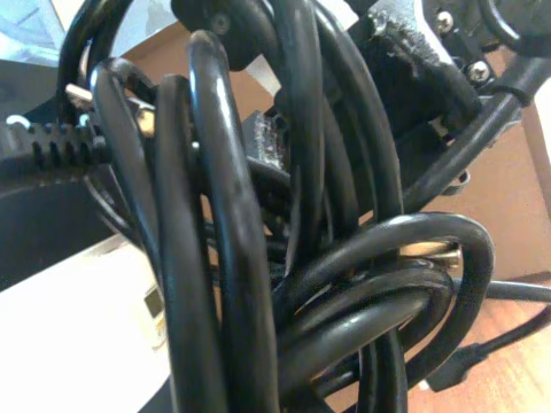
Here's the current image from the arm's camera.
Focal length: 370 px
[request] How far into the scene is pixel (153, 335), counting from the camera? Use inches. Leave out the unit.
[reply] 31.8
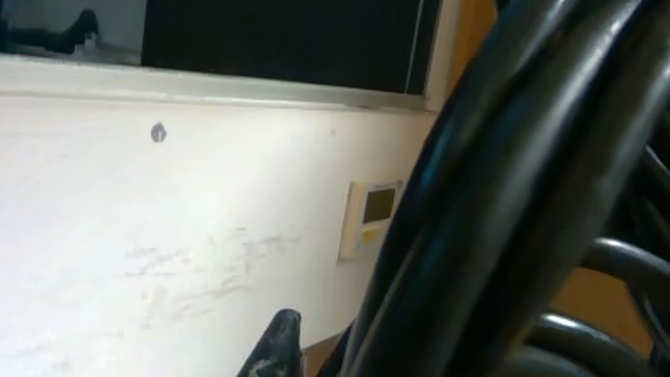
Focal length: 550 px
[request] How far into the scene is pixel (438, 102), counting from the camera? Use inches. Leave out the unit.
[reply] 39.7
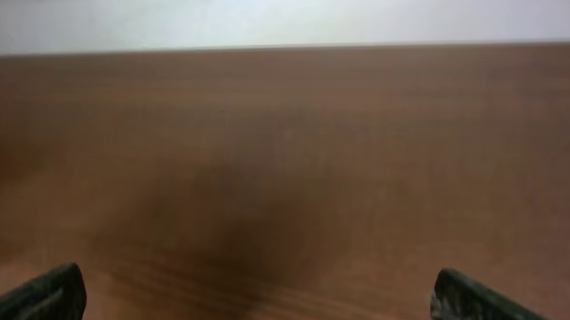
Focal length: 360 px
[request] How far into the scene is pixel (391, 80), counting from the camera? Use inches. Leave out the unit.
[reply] 19.4
